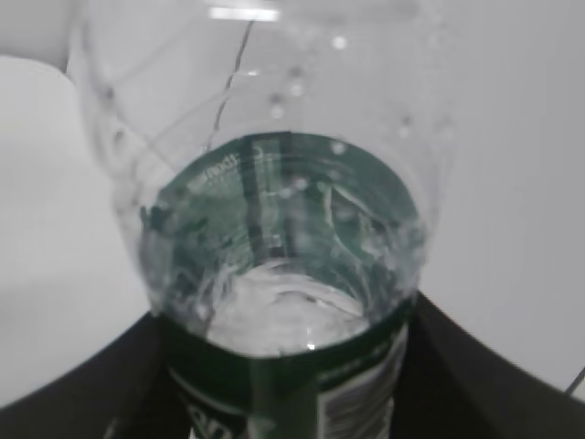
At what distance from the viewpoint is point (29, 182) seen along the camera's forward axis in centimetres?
44.6

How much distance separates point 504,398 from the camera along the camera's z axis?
6.5cm

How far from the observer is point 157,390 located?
0.079m

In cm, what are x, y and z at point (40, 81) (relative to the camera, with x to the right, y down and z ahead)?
(-40.1, -19.1, 71.4)

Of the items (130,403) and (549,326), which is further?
(549,326)

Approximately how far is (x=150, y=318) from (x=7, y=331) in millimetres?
248

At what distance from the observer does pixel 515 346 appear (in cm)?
34.9

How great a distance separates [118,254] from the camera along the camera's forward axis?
1.290ft

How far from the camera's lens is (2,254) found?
0.342 meters

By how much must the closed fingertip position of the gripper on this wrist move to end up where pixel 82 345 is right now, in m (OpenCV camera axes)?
(-0.137, 0.067, 0.173)

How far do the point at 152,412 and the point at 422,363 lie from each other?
0.156 feet

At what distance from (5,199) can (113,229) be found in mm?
95

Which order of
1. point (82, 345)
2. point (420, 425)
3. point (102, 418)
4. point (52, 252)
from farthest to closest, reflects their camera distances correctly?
point (52, 252), point (82, 345), point (420, 425), point (102, 418)

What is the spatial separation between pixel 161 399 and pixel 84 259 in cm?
32.6

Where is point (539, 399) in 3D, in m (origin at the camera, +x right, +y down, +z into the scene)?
(0.035, 0.028, 0.064)

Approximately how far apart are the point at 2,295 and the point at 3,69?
0.533 m

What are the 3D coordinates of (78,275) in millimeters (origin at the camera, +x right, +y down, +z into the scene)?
(-168, 57, 351)

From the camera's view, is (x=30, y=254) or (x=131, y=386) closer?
(x=131, y=386)

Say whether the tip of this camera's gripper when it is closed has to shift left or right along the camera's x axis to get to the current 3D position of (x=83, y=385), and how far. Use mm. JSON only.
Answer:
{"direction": "left", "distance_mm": 32}

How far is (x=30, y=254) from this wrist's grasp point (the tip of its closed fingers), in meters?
0.309

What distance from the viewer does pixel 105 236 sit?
0.411 meters

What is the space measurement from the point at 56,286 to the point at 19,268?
0.031m

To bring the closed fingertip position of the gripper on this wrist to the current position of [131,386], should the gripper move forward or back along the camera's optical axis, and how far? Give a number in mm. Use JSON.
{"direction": "back", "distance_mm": 51}

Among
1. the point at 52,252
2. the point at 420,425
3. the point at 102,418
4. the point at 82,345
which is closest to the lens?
the point at 102,418

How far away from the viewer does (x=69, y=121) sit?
617 millimetres

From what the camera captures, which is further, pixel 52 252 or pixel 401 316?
pixel 52 252

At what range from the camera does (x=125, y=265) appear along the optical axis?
384 mm
